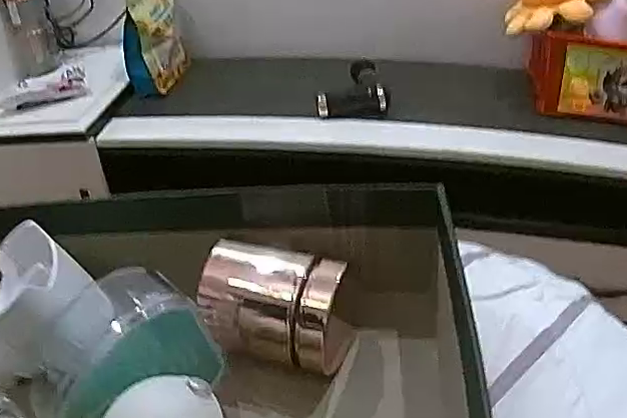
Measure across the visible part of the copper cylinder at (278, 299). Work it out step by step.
True size ~ 4.0 cm
Endpoints: (264, 358), (290, 251)
Apparent size = sqrt((290 - 264)**2 + (358 - 251)**2) = 110 px
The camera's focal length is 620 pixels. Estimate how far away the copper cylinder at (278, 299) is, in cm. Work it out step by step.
Depth = focal length * true size / apparent size = 620 * 4.0 / 110 = 22.5 cm
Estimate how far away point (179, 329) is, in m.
0.20
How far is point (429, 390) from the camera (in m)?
0.23
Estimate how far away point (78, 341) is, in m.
0.20
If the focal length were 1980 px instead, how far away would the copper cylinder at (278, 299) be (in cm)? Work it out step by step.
Depth = focal length * true size / apparent size = 1980 * 4.0 / 110 = 72.0 cm
